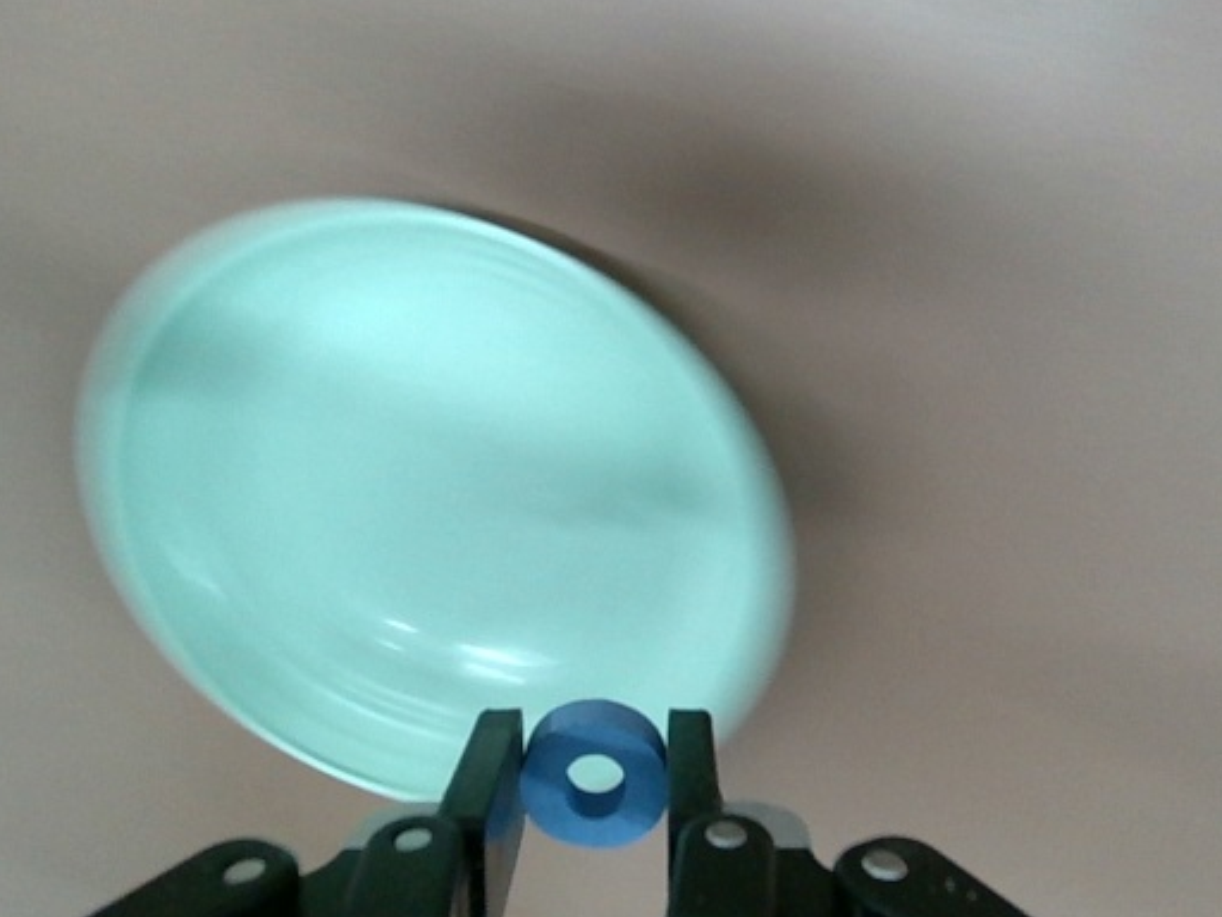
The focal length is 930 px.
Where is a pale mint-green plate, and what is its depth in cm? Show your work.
Position in the image: (416, 478)
Endpoints: (106, 556), (745, 416)
Apparent span = sqrt((745 - 106)^2 + (556 - 416)^2) = 654 px
Actual span: about 19.8 cm
Distance = focal length * actual span / apparent span = 930 * 19.8 / 654 = 28.2 cm
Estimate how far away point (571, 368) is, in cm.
25.5
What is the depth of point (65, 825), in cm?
37.9
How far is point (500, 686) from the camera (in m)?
0.304
